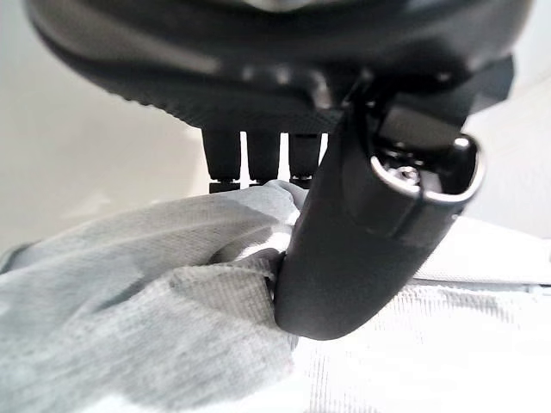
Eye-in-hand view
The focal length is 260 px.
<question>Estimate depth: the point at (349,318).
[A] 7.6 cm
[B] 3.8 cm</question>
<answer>[A] 7.6 cm</answer>
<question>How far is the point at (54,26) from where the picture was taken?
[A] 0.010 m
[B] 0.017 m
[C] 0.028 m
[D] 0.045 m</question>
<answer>[D] 0.045 m</answer>
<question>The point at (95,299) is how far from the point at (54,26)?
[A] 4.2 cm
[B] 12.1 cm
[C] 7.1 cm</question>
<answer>[C] 7.1 cm</answer>
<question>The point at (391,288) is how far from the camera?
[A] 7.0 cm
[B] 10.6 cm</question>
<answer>[A] 7.0 cm</answer>
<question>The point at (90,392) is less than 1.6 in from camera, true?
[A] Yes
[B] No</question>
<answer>[B] No</answer>
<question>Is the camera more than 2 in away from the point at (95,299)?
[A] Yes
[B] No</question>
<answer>[A] Yes</answer>
